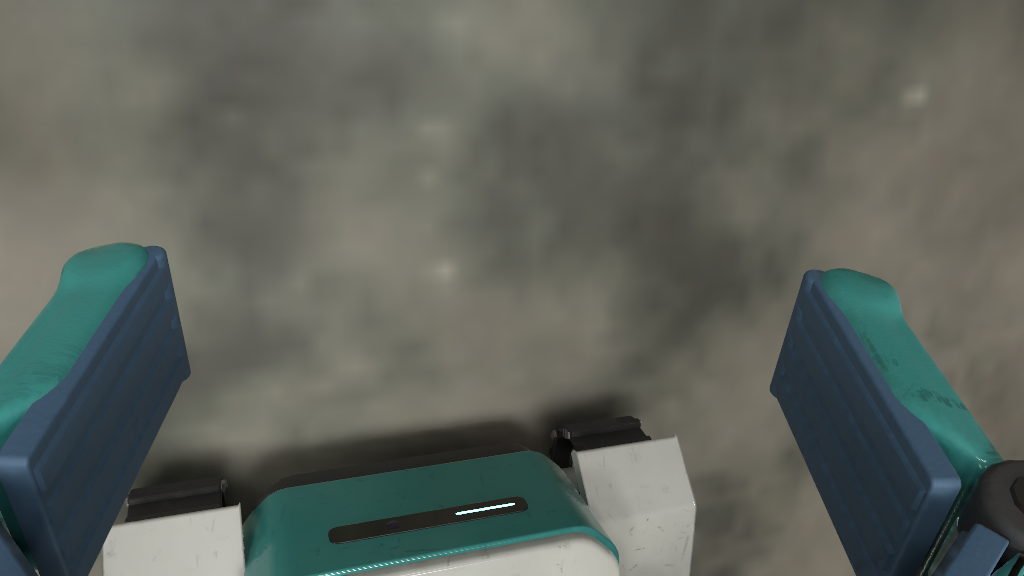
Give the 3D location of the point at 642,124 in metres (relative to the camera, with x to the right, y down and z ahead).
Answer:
(0.125, -0.156, 0.813)

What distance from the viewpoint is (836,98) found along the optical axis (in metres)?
0.87

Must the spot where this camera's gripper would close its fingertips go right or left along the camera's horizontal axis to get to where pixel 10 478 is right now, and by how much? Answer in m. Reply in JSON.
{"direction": "left", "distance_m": 0.050}

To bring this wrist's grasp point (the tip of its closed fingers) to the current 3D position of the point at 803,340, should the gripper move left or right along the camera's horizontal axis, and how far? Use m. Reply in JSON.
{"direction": "right", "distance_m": 0.048}

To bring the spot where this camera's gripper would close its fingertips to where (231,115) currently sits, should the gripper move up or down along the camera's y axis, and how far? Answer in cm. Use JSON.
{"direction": "up", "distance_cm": 14.6}

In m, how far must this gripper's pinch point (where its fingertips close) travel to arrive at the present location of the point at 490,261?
0.68

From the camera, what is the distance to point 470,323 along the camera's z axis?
825 mm

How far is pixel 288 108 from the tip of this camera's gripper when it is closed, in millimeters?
622

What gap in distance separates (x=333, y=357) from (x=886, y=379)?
71.8 cm

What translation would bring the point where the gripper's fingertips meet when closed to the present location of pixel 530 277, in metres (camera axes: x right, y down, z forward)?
(0.022, -0.015, 0.693)

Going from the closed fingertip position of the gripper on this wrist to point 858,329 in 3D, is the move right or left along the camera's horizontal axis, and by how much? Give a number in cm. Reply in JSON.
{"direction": "right", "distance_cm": 5.2}

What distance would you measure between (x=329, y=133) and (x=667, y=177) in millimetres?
331

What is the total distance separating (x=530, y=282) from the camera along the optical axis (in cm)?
83.1

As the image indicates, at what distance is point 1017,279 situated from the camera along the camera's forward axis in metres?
1.03

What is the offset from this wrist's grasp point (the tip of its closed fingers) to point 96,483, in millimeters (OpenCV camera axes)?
(-48, 20, -30)

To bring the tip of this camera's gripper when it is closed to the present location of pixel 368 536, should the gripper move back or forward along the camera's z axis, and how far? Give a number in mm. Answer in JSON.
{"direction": "forward", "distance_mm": 530}

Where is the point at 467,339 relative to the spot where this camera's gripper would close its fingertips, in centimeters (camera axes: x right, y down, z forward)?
(-4.0, 4.5, 69.3)

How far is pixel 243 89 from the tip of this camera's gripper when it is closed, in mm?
621

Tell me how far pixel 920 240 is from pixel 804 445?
938 millimetres

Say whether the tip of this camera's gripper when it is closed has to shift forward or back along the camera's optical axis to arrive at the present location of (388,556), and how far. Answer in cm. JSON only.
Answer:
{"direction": "forward", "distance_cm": 50.8}
